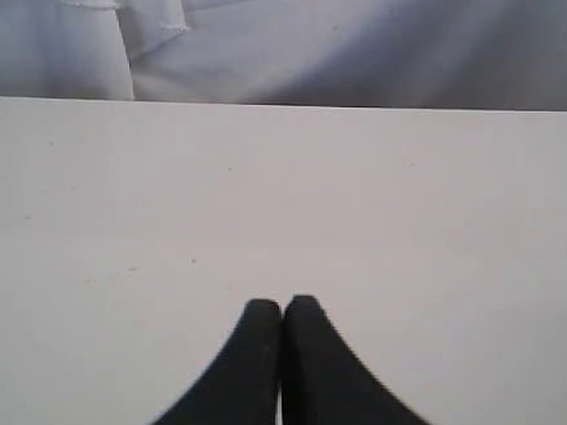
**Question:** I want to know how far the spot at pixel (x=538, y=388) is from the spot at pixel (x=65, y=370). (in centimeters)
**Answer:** About 26.6 centimeters

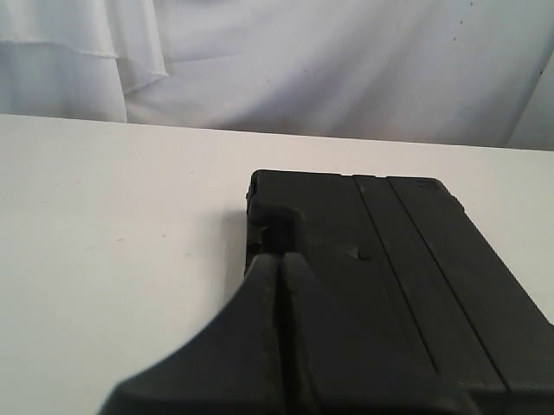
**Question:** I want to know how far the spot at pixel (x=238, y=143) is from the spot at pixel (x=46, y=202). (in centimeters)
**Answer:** About 27.4 centimeters

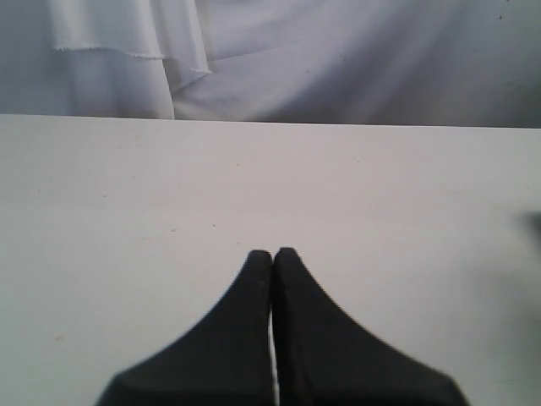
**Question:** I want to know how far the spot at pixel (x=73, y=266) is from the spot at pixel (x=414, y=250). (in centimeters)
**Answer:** About 32.9 centimeters

